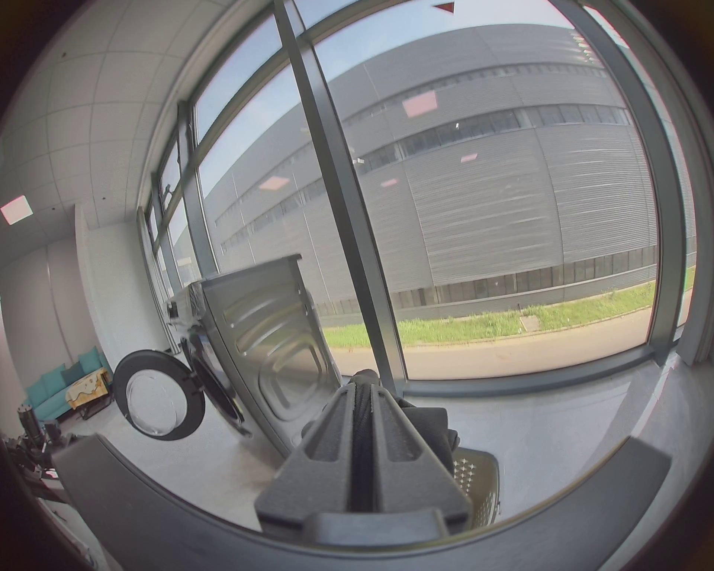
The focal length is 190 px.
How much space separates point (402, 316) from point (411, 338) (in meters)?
0.121

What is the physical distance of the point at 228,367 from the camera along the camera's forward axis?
40.4 cm

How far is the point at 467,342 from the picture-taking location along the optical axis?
2.526 ft

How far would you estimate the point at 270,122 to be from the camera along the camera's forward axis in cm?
86.9

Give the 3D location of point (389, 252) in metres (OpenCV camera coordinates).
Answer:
(0.125, -0.135, 0.783)

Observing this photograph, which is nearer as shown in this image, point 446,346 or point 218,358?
point 218,358

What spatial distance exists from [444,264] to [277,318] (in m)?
0.624

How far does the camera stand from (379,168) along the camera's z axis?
687 mm

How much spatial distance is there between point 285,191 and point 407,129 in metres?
0.679

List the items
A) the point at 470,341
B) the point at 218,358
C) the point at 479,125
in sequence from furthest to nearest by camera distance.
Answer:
the point at 470,341
the point at 479,125
the point at 218,358

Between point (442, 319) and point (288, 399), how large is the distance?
2.203ft

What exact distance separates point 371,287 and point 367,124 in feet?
2.179

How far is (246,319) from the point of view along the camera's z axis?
18.80 inches

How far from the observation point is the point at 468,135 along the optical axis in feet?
1.687

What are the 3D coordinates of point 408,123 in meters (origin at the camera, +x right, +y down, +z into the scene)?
(0.185, -0.605, 0.577)

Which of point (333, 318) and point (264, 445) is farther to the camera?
point (333, 318)

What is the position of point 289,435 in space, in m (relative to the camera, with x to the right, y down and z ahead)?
(-0.221, 0.478, 0.499)

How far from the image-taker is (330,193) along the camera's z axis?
691 millimetres

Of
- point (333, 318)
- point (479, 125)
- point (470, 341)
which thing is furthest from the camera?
point (333, 318)

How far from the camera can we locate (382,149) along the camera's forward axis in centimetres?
65.4

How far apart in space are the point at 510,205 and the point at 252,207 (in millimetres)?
1357

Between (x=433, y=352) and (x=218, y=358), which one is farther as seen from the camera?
(x=433, y=352)

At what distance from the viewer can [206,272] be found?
1.440m
